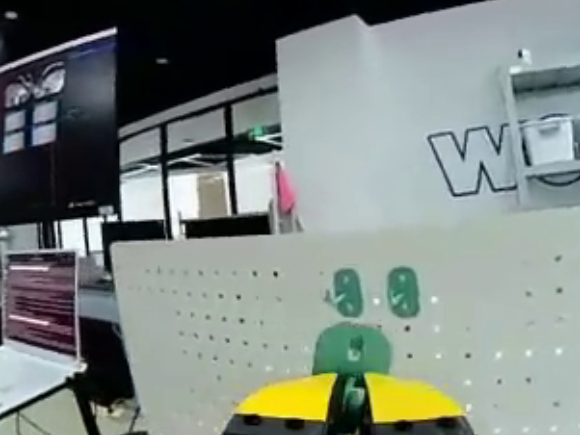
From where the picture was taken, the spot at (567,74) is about 1.85 m away.
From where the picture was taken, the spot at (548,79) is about 1.97 m away.
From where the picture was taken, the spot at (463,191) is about 2.59 m away.
